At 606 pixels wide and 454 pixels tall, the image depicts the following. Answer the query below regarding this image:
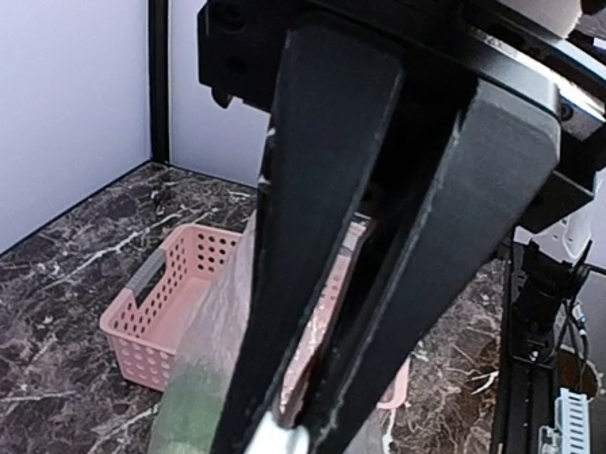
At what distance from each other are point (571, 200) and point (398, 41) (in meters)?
0.06

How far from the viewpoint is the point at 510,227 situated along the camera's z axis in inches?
2.88

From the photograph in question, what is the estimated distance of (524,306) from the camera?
585mm

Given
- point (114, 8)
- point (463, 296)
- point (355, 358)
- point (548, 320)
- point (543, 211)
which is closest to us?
point (355, 358)

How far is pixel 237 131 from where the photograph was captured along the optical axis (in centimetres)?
90.0

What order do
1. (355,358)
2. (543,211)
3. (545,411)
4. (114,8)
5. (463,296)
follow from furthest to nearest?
(114,8)
(463,296)
(545,411)
(543,211)
(355,358)

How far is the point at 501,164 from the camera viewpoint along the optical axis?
0.239 ft

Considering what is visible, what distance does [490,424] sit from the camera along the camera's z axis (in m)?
0.45

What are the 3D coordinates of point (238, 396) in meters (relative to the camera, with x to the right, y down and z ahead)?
(-0.010, 0.027, 0.070)

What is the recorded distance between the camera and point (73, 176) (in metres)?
0.76

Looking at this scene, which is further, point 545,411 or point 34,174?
point 34,174

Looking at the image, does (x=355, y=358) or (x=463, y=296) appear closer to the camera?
(x=355, y=358)

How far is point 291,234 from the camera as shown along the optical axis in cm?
7.1

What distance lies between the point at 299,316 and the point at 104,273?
59.7cm

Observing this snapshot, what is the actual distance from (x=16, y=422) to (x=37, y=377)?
2.46 inches

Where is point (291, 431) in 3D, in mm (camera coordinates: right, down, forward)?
(-2, 34, 73)

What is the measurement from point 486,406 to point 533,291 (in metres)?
0.18

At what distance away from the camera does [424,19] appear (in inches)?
3.04

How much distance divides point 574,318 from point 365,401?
0.65 meters

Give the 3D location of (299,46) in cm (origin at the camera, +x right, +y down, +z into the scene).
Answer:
(0.0, -3.0, 7.2)

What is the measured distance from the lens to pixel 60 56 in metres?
0.65

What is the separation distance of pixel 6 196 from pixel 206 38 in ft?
2.24

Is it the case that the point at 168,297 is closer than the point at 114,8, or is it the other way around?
the point at 168,297
